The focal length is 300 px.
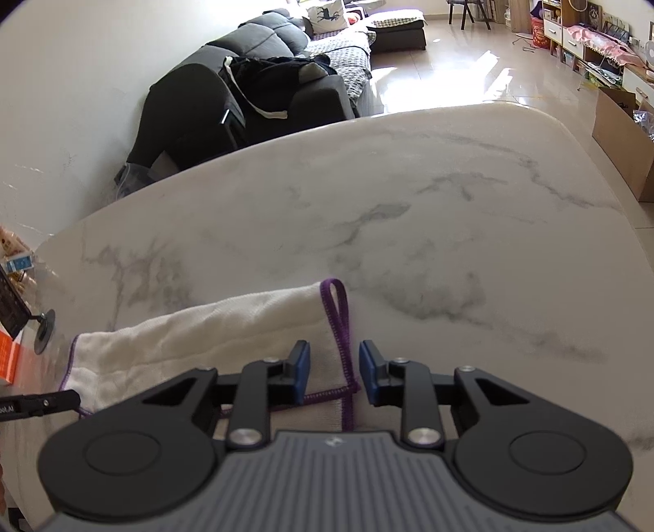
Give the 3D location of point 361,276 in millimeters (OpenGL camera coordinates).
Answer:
(16, -1, -204)

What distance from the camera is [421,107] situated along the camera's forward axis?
5.485 feet

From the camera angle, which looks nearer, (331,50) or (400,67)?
(331,50)

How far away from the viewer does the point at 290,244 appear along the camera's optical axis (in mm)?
239

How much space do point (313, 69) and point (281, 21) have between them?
167.2cm

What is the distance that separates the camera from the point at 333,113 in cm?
95.8

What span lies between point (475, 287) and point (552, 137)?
0.197 m

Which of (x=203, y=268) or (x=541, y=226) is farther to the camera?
(x=203, y=268)

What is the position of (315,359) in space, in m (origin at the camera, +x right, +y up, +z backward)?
(-0.012, -0.046, -0.161)

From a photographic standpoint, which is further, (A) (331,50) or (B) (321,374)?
(A) (331,50)

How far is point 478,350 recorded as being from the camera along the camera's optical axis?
15.3 cm

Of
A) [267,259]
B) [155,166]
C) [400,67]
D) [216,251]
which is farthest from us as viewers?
[400,67]

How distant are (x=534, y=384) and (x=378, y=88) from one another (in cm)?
233.8

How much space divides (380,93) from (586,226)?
2.164m

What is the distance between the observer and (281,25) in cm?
180.0

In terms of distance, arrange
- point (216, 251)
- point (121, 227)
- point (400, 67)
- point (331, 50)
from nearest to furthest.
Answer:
point (216, 251) < point (121, 227) < point (331, 50) < point (400, 67)

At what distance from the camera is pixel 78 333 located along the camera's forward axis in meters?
0.275

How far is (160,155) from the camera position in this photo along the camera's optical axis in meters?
1.039

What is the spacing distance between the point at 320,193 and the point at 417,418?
22.9 cm

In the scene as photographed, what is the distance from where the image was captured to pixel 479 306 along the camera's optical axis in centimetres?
16.7

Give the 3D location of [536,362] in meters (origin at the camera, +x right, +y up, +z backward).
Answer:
(0.110, -0.049, -0.137)

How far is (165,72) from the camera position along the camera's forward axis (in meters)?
1.062

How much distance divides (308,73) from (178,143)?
21.45 inches
